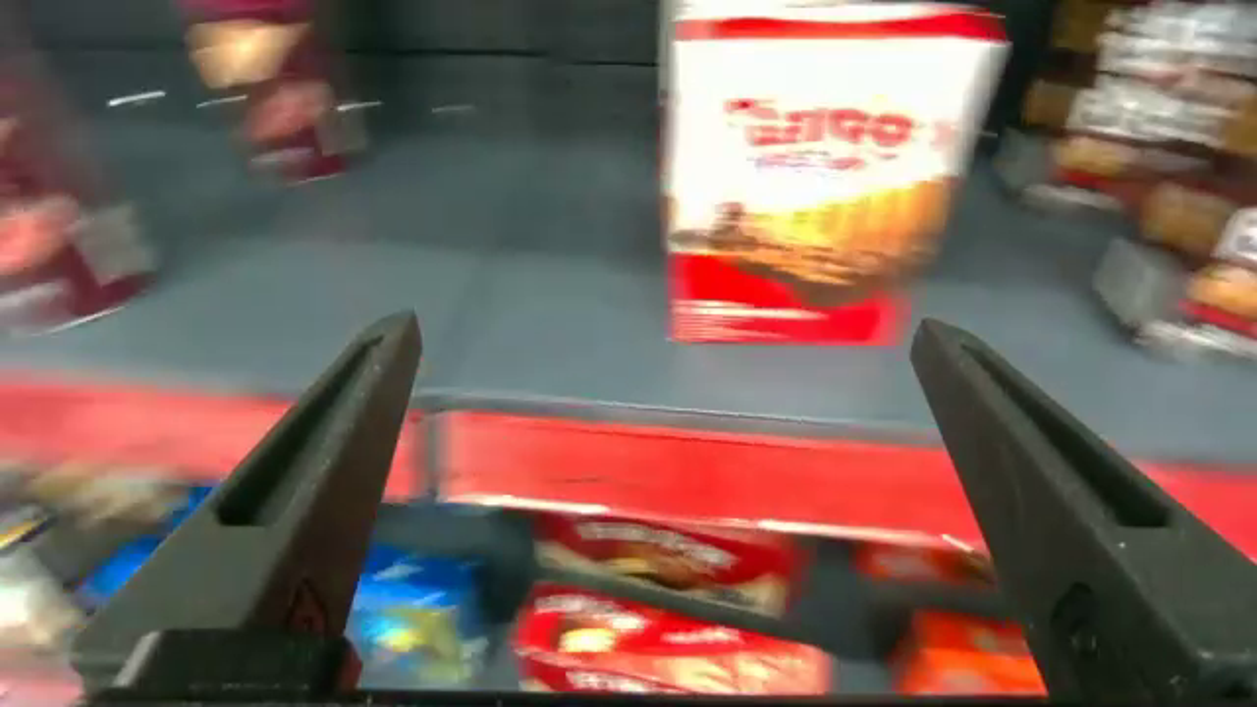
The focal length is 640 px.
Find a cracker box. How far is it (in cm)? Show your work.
Pixel: (727, 566)
Edges: (537, 527), (797, 579)
Size in the image = √((797 − 537)² + (579 − 527)²) = 265 px
Actual size ≈ 25.6 cm
Distance = focal length × actual size ÷ size in the image = 640 × 25.6 ÷ 265 = 61.8 cm
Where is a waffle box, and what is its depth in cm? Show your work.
Pixel: (600, 645)
Edges: (515, 637), (813, 647)
Size in the image = √((813 − 515)² + (647 − 637)²) = 298 px
Actual size ≈ 24.0 cm
Distance = focal length × actual size ÷ size in the image = 640 × 24.0 ÷ 298 = 51.5 cm
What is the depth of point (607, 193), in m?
0.43
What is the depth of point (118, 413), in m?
0.29
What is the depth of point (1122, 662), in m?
0.07
